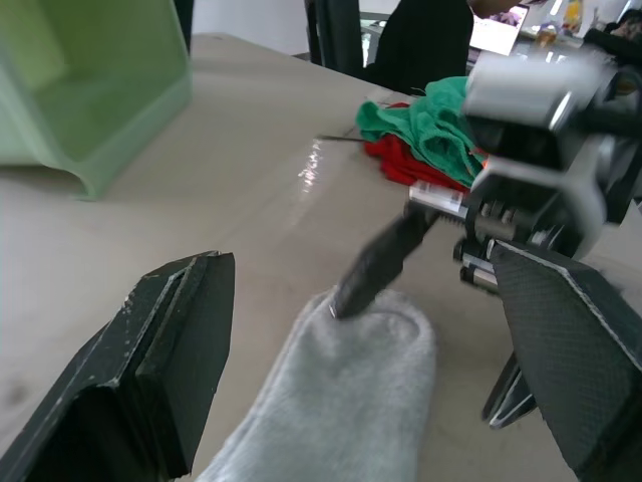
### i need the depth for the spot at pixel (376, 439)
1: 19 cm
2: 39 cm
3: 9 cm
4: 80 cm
1: 19 cm

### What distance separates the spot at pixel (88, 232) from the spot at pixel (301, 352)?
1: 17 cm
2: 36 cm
1: 17 cm

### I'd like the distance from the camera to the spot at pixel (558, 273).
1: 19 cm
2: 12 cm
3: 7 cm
3: 7 cm

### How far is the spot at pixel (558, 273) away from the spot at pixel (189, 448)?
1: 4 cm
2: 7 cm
2: 7 cm

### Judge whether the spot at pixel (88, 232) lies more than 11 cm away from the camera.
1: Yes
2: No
1: Yes

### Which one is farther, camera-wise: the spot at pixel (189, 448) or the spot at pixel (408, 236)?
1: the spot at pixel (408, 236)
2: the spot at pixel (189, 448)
1: the spot at pixel (408, 236)

